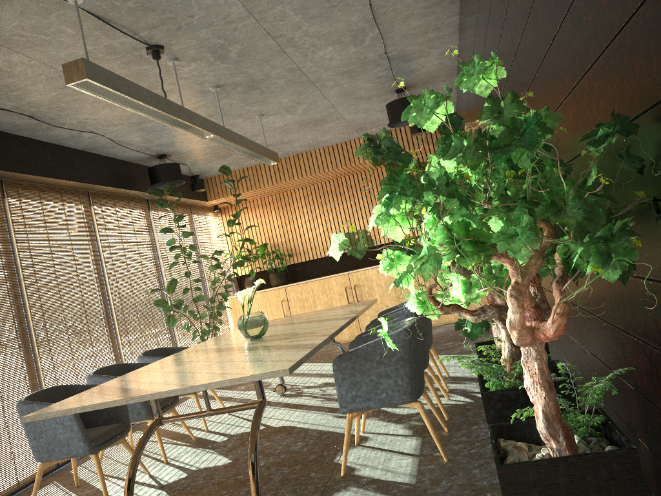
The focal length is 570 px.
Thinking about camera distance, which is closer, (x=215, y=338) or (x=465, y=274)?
(x=465, y=274)

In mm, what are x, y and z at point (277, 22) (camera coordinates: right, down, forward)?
(-433, -1852, 4713)

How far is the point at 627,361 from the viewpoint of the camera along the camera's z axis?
210 cm

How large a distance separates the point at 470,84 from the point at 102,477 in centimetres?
426

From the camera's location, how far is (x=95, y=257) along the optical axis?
23.9 feet

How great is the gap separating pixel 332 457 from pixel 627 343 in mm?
2893

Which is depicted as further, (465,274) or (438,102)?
(465,274)

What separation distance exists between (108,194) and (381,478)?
18.8ft

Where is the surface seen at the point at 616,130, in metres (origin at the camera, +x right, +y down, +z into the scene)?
(0.69, -0.28, 1.38)

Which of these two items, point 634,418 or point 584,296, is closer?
point 634,418

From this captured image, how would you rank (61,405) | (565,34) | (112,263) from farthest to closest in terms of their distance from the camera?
(112,263)
(61,405)
(565,34)

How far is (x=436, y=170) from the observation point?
4.72 feet

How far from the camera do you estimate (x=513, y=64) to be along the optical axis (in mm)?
3093

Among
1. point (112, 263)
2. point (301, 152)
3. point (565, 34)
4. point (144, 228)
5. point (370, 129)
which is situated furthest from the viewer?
point (301, 152)

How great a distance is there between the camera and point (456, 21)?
553 cm

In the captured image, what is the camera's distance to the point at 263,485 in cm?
414

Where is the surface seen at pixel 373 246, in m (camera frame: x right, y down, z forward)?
(0.12, 0.00, 1.56)

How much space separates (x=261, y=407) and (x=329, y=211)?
291 inches

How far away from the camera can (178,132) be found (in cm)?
718

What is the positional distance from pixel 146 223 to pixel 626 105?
799cm

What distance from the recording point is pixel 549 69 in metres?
2.29

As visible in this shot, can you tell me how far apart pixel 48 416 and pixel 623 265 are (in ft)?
11.5

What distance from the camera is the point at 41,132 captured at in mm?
6092
